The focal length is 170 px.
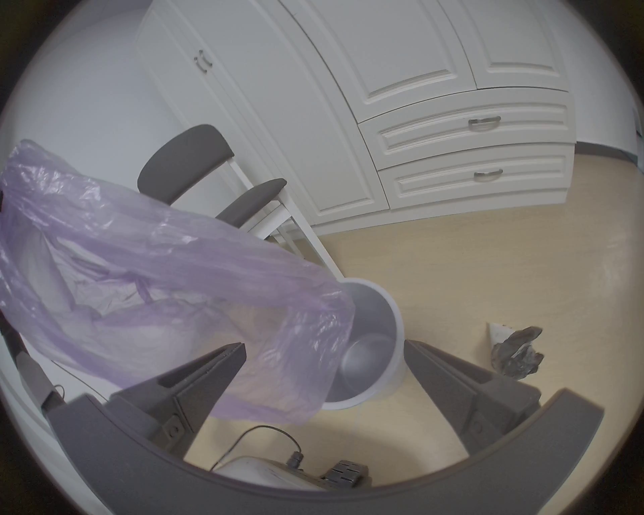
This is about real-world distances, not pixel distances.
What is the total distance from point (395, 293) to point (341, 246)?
381 millimetres

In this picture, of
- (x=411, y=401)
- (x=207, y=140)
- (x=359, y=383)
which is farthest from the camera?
(x=207, y=140)

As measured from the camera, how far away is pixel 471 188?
0.48 metres

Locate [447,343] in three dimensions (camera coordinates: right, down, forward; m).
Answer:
(0.307, 0.208, 0.343)

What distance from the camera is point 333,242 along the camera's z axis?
35.19 inches

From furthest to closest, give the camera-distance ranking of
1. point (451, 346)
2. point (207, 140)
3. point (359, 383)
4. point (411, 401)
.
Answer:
point (207, 140), point (359, 383), point (451, 346), point (411, 401)

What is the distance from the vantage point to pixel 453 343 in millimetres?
333

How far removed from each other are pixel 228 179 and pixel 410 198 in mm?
951

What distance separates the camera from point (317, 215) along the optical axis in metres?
0.87

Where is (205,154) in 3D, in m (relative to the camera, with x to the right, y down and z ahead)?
(-0.443, -0.394, 0.520)

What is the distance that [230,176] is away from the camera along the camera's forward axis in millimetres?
853

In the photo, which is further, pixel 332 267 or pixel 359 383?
pixel 332 267

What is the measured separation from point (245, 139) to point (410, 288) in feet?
2.95

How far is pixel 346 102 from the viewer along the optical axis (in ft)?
1.45

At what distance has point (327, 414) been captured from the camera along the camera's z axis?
1.177 ft

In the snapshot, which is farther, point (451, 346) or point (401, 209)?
point (401, 209)

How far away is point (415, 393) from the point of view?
30.5 centimetres

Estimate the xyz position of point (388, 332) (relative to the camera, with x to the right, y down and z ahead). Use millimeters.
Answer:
(162, 181, 392)

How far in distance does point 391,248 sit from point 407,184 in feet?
0.84

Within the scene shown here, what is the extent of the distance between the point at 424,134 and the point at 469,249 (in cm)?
39.9

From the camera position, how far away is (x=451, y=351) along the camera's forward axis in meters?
0.32

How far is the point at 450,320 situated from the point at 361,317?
0.798 feet
